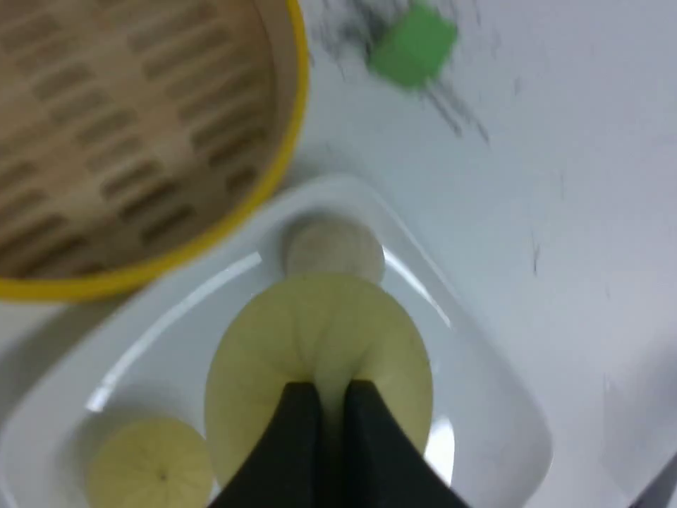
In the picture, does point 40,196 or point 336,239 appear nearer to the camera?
point 40,196

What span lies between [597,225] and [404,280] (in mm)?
154

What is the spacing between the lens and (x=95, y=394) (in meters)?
0.290

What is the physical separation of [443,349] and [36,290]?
8.87 inches

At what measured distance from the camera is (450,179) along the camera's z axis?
39.3 cm

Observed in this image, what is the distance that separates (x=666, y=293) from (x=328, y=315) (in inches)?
16.03

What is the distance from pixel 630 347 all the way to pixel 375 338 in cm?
37.4

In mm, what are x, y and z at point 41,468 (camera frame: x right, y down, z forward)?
(-132, 96, 277)

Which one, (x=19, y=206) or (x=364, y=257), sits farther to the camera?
(x=364, y=257)

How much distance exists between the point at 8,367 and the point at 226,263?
0.365 feet

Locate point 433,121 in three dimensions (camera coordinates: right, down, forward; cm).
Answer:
(5.7, -8.0, 39.2)

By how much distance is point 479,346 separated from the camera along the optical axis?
0.385 metres

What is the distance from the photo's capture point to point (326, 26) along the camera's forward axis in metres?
0.369

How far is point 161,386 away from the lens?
30.3 centimetres

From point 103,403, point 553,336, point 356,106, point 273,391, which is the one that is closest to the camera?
point 273,391

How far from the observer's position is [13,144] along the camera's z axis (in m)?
0.270

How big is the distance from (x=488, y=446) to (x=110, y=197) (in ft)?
0.843

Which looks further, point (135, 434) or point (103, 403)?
point (103, 403)

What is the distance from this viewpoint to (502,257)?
40.3 cm

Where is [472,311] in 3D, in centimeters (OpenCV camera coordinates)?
(8.0, 3.5, 38.8)

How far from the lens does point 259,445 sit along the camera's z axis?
0.296ft

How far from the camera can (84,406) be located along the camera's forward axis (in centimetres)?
28.8

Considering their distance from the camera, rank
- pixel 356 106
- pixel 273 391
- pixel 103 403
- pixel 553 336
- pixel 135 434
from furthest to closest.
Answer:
pixel 553 336, pixel 356 106, pixel 103 403, pixel 135 434, pixel 273 391
